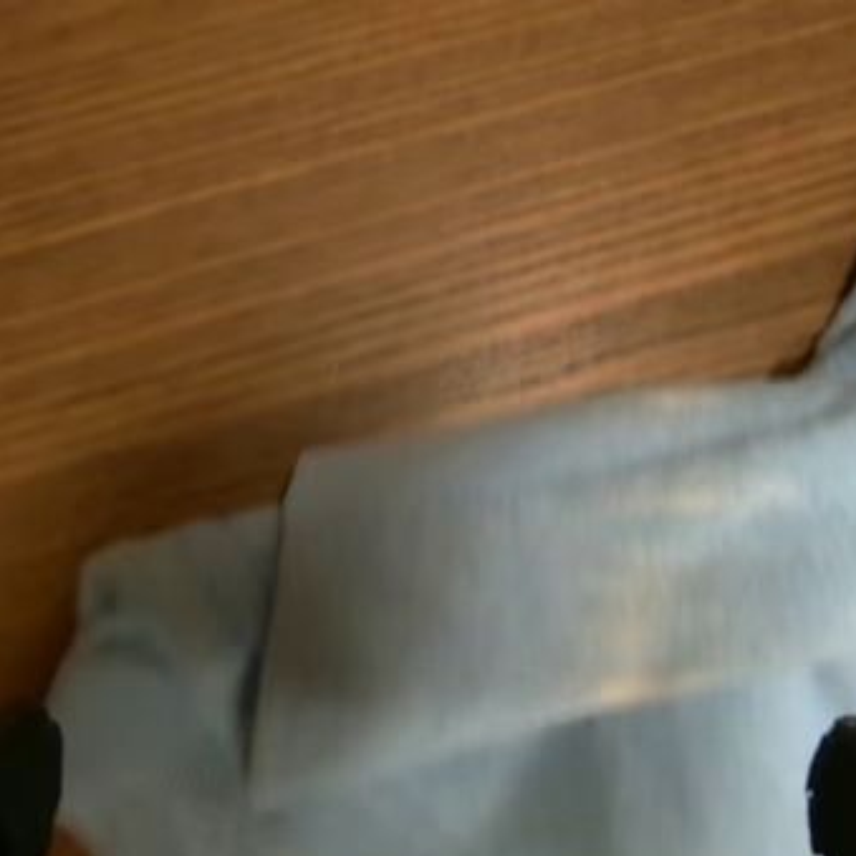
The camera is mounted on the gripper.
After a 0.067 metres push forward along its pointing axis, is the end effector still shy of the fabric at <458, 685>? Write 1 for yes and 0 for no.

0

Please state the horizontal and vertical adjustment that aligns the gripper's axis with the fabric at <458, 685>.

0.004 metres right, 0.023 metres down

